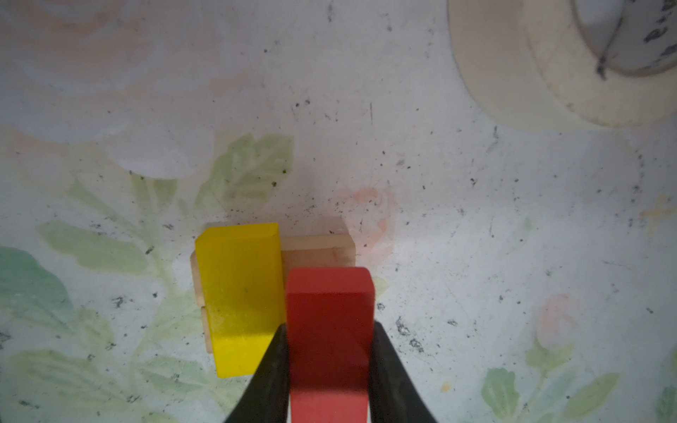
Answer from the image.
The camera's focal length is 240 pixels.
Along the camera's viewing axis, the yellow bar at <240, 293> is 95 millimetres out.
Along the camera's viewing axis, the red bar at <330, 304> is 78 millimetres out.
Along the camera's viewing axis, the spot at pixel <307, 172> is 117 millimetres out.
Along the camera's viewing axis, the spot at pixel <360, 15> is 105 millimetres out.
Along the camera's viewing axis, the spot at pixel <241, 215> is 118 millimetres out.
